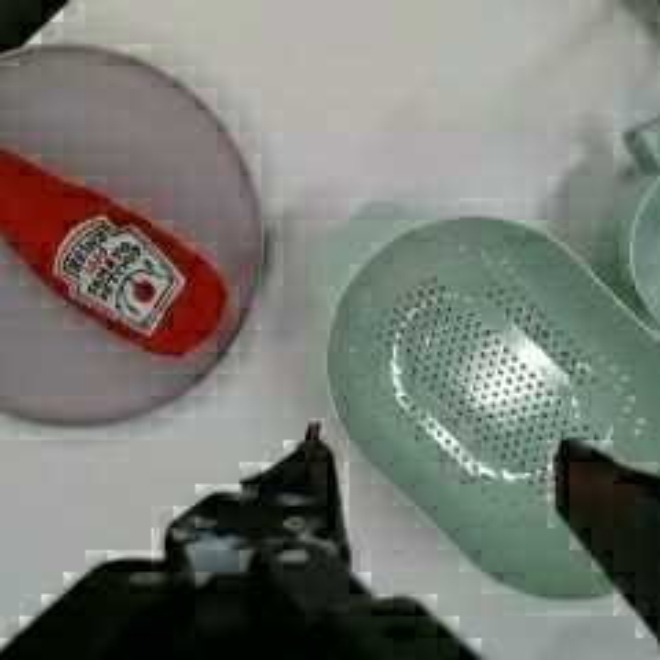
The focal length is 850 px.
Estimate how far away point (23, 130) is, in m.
0.539
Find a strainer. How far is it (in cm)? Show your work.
Pixel: (496, 361)
Edges: (415, 501), (613, 298)
Size in pixels = √((613 - 415)² + (501 - 298)²) = 284 px
Physical size ≈ 17.0 cm
Depth = focal length × physical size / size in pixels = 850 × 17.0 / 284 = 50.9 cm
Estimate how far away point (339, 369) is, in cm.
52.0
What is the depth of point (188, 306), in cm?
50.7
